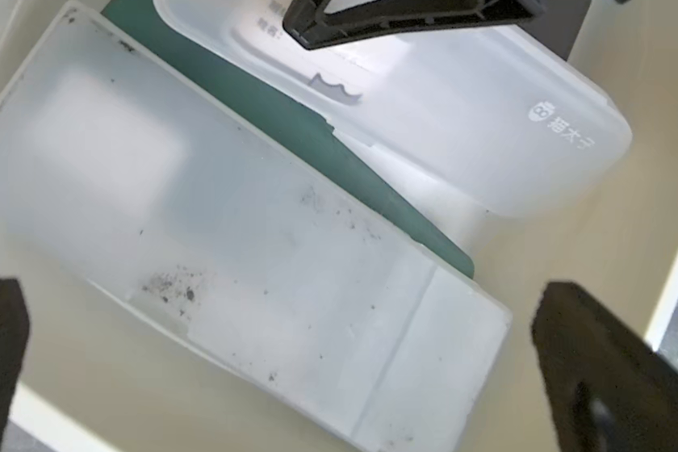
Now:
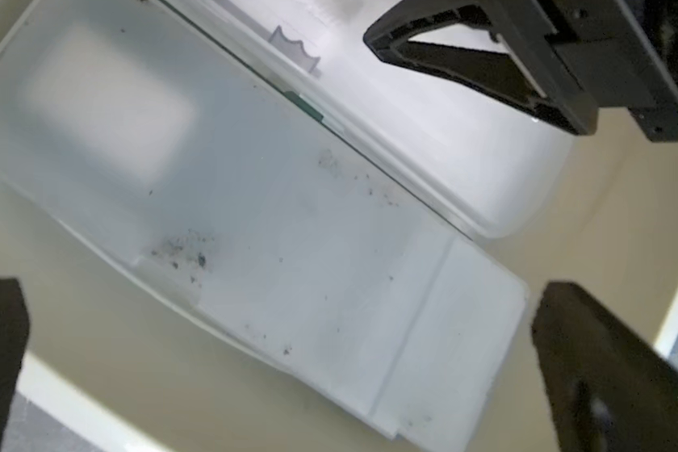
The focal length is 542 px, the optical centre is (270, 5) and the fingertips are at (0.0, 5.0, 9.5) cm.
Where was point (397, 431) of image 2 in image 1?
[379, 450]
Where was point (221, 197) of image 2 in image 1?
[209, 232]
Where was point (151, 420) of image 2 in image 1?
[146, 450]
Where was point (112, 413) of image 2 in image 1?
[108, 444]
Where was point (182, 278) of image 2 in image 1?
[172, 311]
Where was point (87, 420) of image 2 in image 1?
[83, 450]
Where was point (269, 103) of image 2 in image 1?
[253, 143]
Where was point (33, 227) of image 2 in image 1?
[32, 267]
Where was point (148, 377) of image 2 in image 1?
[141, 406]
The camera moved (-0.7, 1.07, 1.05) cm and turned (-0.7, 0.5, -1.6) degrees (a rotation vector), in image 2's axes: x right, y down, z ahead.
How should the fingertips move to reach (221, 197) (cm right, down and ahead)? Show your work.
Match in image 1: (209, 232)
Lens distortion: small, but non-square pixels can throw off triangulation
Estimated depth ≈ 18.5 cm
Right of the camera ≈ -1.7 cm
Down from the camera ≈ 6.1 cm
From the fingertips = (right, down, depth) − fingertips = (-1.7, 6.1, 18.5) − (0.0, 5.0, 9.5) = (-1.7, 1.1, 9.0) cm
Would the fingertips close on that exact spot? no
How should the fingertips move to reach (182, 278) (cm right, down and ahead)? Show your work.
Match in image 1: (172, 311)
Lens distortion: small, but non-square pixels can throw off triangulation
Estimated depth ≈ 18.0 cm
Right of the camera ≈ -2.9 cm
Down from the camera ≈ 8.5 cm
From the fingertips = (right, down, depth) − fingertips = (-2.9, 8.5, 18.0) − (0.0, 5.0, 9.5) = (-2.9, 3.5, 8.5) cm
Would the fingertips close on that exact spot? no
